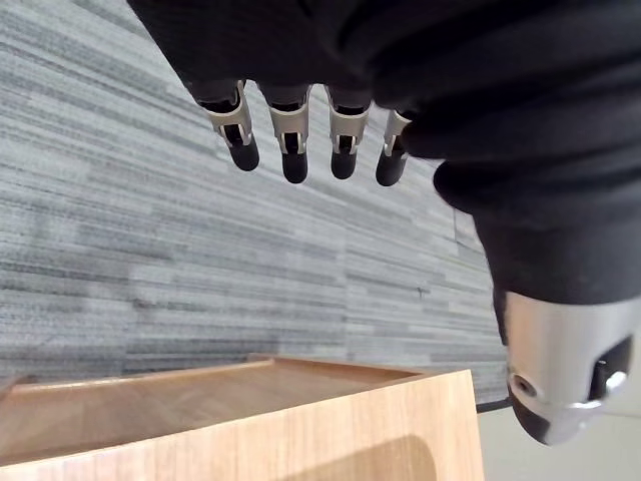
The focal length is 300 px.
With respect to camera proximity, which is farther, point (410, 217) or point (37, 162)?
point (410, 217)

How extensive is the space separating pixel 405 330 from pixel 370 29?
100.4cm

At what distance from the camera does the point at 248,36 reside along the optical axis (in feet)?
0.223

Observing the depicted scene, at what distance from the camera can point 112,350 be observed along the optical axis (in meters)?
0.490

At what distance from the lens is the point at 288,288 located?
0.737 m

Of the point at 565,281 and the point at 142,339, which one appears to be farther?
the point at 142,339

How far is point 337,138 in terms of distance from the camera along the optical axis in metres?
0.165

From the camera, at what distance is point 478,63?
43 mm

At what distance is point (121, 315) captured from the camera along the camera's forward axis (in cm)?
50.9

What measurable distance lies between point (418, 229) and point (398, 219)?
123 millimetres

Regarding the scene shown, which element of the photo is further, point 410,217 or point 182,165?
point 410,217

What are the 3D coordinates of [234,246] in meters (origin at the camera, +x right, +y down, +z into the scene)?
(-0.208, -0.003, 0.671)

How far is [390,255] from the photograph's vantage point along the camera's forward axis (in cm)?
101.6

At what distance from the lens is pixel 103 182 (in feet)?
1.767

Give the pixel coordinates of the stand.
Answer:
(251, 422)

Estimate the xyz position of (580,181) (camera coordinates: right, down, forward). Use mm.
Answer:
(35, -9, 42)

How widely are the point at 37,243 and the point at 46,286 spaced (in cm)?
6.9

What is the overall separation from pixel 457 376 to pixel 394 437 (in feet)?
0.277
